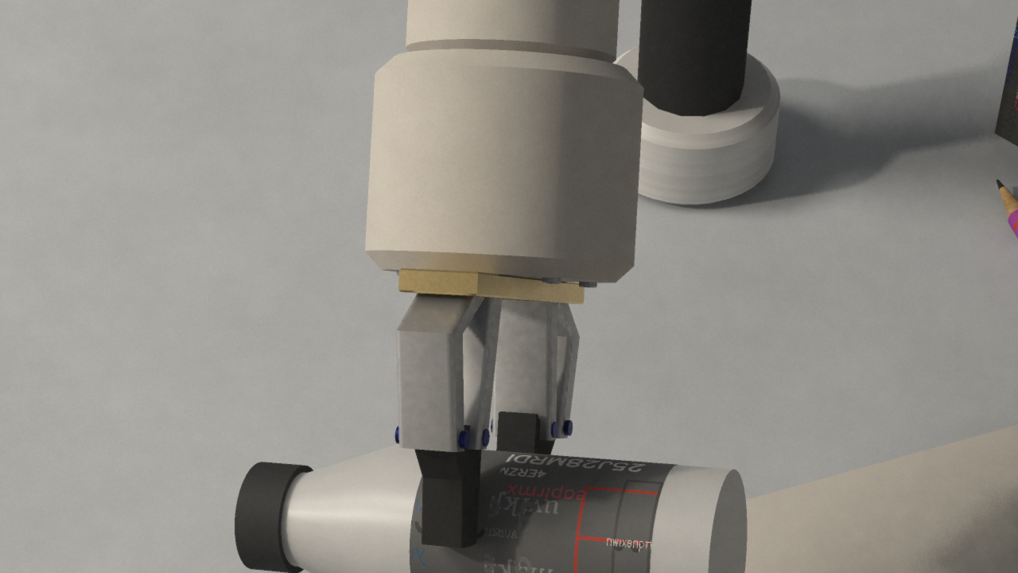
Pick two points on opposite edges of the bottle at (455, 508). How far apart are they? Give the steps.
True span ≈ 13.8 cm
Edge pixels: (235, 508), (746, 508)
Span in the image = 746 - 235 = 511 px
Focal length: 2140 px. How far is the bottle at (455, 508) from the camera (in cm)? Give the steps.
Depth = focal length * true span / span in the image = 2140 * 13.8 / 511 = 57.8 cm
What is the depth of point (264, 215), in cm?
82.1
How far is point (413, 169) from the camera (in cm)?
55.1
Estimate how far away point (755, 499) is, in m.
0.71
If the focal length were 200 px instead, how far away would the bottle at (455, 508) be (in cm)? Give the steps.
Depth = focal length * true span / span in the image = 200 * 13.8 / 511 = 5.4 cm
